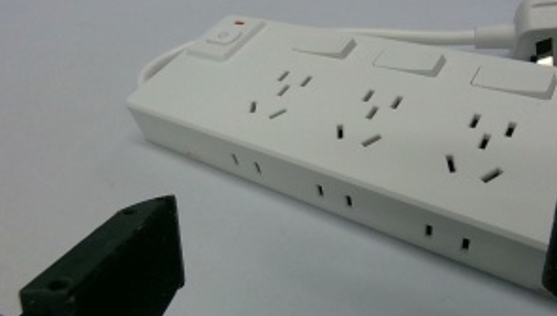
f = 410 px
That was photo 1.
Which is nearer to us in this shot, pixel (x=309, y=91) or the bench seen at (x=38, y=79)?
That would be pixel (x=309, y=91).

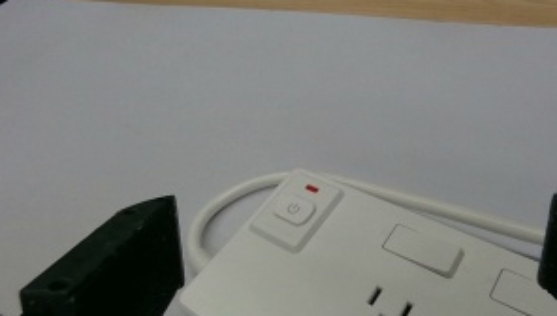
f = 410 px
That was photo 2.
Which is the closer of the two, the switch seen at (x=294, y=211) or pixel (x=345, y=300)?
Pixel (x=345, y=300) is nearer.

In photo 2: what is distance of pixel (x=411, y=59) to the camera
288 millimetres.

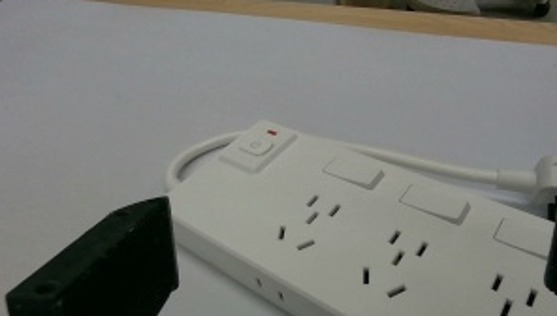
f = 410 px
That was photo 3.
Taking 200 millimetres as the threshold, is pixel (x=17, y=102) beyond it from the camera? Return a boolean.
true

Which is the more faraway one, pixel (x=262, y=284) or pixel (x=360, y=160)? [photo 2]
Pixel (x=360, y=160) sits farther back.

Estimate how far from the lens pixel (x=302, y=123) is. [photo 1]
Somewhere near 168 millimetres.

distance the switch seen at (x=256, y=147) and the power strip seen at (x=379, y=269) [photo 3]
102 millimetres or so.

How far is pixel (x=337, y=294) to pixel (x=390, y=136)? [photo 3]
Straight line: 135 millimetres.

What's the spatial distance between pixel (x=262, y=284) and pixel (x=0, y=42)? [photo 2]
Just about 478 millimetres.

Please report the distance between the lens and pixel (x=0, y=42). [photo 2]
Looks like 494 millimetres.

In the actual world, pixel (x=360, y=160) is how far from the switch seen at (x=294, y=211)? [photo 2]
~66 millimetres

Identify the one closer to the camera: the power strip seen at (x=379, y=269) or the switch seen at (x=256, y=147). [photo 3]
the power strip

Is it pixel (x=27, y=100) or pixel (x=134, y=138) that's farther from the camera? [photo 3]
I think pixel (x=27, y=100).

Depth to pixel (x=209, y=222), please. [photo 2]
Around 227 millimetres.

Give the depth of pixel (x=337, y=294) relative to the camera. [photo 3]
Maybe 155 millimetres.

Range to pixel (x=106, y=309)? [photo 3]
69 millimetres.

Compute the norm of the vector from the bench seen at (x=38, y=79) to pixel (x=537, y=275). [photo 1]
I get 317 millimetres.

